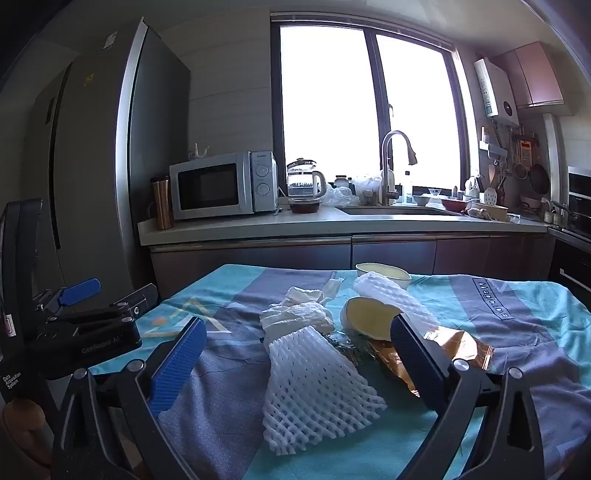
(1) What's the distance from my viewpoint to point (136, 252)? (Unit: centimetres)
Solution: 69.2 cm.
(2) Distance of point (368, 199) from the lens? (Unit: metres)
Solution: 1.144 m.
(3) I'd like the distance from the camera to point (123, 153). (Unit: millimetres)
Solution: 565 mm.
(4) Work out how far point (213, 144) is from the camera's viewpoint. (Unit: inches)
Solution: 43.8 in.
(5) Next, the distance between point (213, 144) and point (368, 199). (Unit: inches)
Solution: 36.0 in.
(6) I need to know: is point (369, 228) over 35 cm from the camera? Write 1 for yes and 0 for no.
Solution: 1
